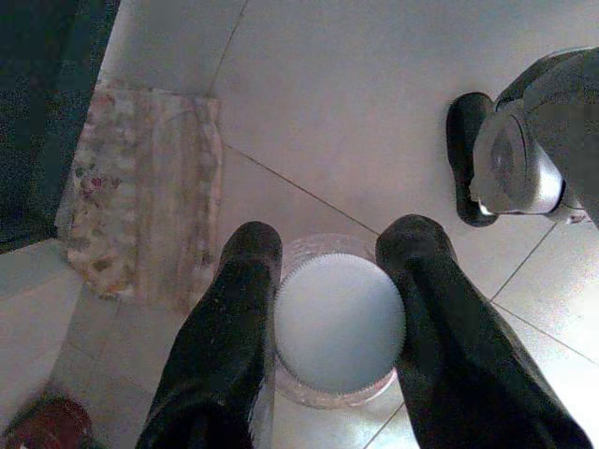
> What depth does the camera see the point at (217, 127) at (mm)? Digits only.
635
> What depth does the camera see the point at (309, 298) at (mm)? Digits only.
74
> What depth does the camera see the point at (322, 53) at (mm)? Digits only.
579
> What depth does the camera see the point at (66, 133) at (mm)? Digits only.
649
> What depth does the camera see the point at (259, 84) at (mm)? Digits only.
609
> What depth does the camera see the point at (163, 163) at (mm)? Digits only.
656
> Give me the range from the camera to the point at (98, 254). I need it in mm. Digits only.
702
